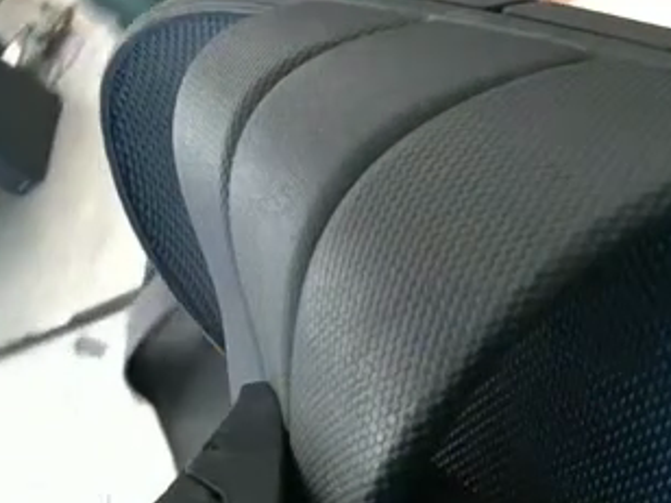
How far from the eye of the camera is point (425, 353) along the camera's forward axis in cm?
6.9

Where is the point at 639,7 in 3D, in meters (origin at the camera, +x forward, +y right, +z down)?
(0.582, 0.228, -0.184)

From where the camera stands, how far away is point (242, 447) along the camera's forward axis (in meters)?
0.079

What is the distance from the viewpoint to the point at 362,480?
2.78 inches

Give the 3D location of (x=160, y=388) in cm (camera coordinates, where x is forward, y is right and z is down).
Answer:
(49.2, -12.6, 9.9)

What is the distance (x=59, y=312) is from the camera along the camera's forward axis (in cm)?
271.7

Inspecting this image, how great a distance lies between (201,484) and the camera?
6.9 centimetres

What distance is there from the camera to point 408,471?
0.221ft

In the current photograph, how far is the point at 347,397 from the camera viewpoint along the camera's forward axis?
0.240ft

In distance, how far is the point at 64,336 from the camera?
260.4cm

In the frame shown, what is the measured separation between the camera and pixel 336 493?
73 millimetres
